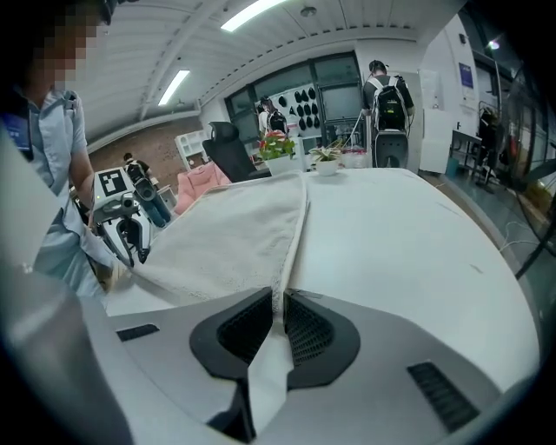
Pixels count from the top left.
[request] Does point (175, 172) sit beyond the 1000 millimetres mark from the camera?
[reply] yes
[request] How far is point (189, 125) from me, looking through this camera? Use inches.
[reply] about 117.7 inches
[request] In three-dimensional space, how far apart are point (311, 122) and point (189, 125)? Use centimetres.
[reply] about 357.5 centimetres
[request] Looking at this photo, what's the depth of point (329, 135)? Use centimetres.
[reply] about 247.0 centimetres
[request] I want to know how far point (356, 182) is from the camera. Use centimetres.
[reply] about 28.2 centimetres
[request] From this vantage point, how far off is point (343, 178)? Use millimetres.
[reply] about 313 millimetres
